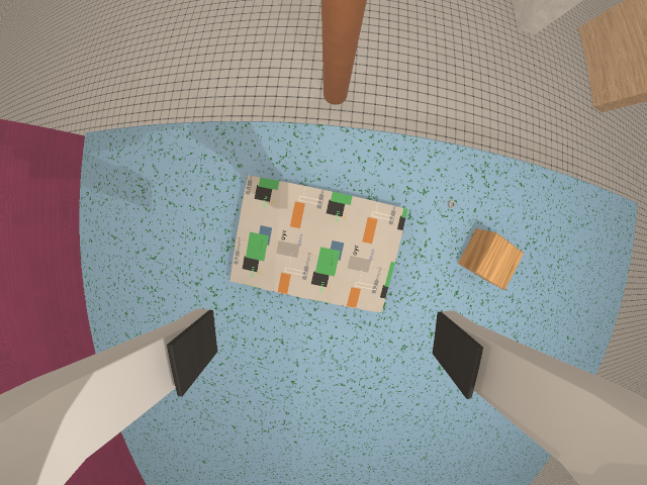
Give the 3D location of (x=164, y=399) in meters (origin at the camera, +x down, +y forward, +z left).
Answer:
(0.304, 0.431, 0.308)

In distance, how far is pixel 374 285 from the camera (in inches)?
14.51

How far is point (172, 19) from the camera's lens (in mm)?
912

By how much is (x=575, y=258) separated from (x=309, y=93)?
99.1 centimetres

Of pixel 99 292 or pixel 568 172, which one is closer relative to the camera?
pixel 99 292

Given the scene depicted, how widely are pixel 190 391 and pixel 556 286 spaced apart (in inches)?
27.27

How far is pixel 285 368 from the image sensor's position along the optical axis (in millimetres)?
414

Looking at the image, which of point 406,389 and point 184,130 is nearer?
point 184,130

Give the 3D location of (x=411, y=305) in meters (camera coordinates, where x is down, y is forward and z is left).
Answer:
(0.093, 0.397, -0.130)

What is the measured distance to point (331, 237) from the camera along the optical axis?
360mm

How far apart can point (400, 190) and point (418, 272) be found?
0.389 ft

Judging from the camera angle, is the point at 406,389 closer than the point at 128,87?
Yes

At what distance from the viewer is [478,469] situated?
46.2 centimetres

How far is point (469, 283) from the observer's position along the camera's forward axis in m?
0.392

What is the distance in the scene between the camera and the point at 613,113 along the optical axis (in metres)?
0.933

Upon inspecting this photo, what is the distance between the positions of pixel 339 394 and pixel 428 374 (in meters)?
0.151

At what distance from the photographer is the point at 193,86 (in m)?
0.969
